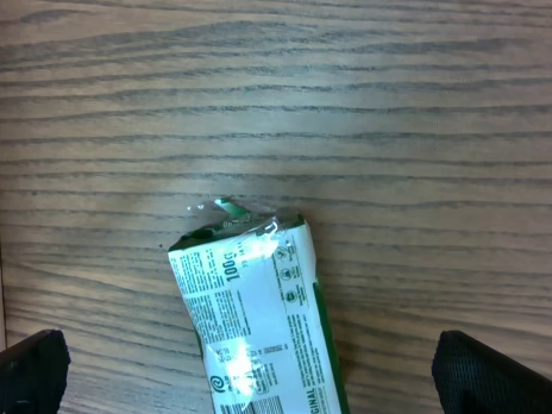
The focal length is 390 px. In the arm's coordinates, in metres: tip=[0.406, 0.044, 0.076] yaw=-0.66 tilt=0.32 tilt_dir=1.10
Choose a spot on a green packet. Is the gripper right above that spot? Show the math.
Green packet: at (242, 261)
Where the gripper would land: (254, 288)
Offset right in the picture ~ -0.005 m
Offset up in the picture ~ 0.011 m
Picture right, in the arm's axes = (cos(yaw), sin(yaw)) = (cos(-0.66), sin(-0.66)) = (0.790, -0.613)
Picture up, in the arm's axes = (-sin(yaw), cos(yaw)) = (0.613, 0.790)
Move = offset right * picture right + offset up * picture up = -0.005 * (0.790, -0.613) + 0.011 * (0.613, 0.790) = (0.003, 0.012) m
Target = tip + move = (0.406, 0.044) + (0.003, 0.012) = (0.409, 0.056) m
Length of the move = sqrt(0.003**2 + 0.012**2) = 0.012 m
Lined up (within 0.02 m)? 0.012 < 0.02, so yes
